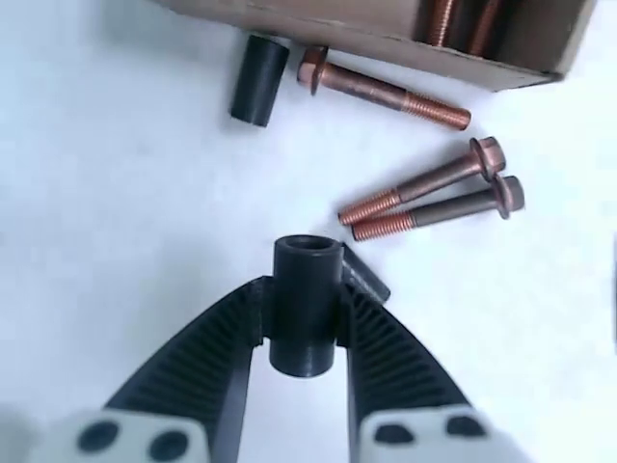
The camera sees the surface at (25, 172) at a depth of 214 mm.
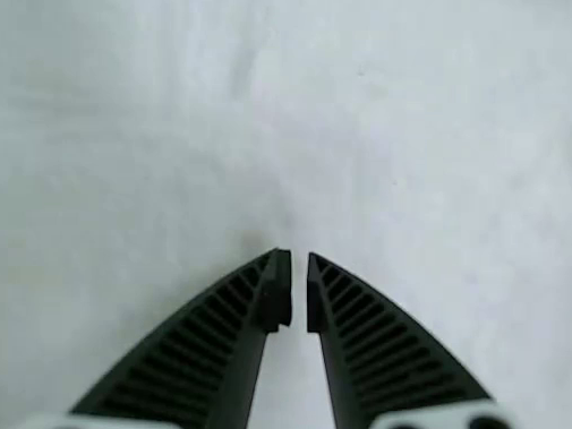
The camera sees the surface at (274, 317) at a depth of 122 mm.
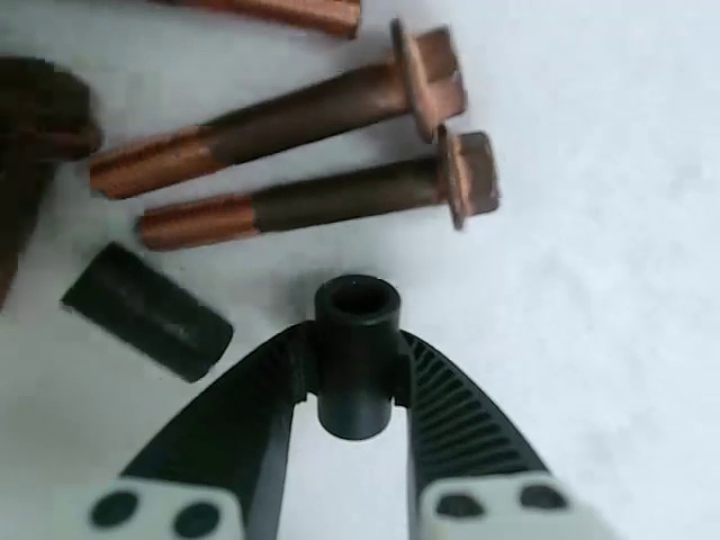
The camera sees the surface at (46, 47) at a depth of 90 mm.
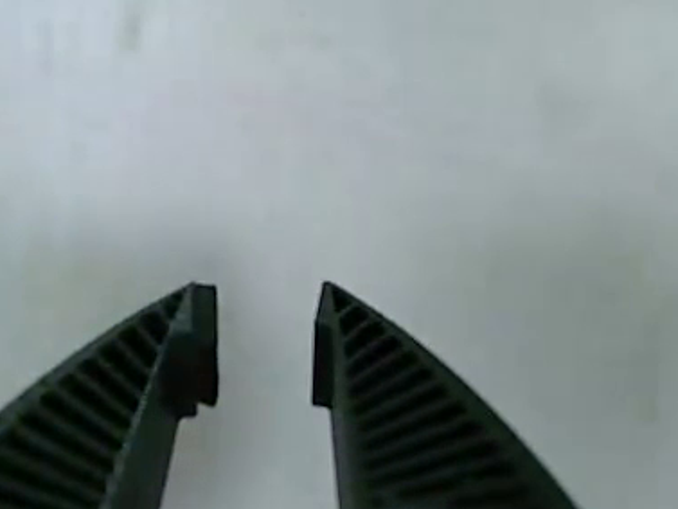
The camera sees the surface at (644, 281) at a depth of 161 mm.
